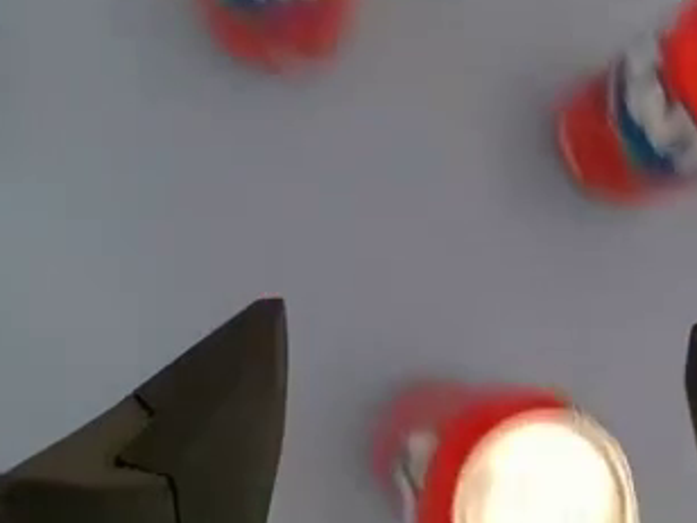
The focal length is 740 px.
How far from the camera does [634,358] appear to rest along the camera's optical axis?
32.6 centimetres

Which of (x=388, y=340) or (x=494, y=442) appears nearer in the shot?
(x=494, y=442)

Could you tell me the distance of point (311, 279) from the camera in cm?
31.2

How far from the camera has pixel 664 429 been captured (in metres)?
0.32

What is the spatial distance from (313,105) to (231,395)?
259mm

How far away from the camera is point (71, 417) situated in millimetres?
295

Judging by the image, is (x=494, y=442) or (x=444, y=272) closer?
(x=494, y=442)

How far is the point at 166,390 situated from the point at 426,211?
25.5 centimetres

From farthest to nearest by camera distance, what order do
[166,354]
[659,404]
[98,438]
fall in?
[659,404] > [166,354] > [98,438]

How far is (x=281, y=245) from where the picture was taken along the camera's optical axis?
0.31 m

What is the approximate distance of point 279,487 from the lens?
30.1 cm

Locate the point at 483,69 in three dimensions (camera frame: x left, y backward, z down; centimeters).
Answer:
(-6.2, -33.1, -8.8)

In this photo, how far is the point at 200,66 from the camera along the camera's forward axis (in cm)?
31.5

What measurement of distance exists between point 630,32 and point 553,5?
0.04 metres

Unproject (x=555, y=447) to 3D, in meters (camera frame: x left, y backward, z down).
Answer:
(-0.056, -0.197, 0.050)

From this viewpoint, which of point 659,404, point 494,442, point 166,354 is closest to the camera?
point 494,442

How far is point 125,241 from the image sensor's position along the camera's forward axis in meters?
0.30

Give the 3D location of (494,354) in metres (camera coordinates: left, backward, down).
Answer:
(-0.064, -0.318, 0.040)

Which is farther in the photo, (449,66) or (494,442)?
(449,66)

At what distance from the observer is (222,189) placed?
31.1 centimetres

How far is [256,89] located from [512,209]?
122 millimetres

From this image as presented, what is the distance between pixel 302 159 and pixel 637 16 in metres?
0.18

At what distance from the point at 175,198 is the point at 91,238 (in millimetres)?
35
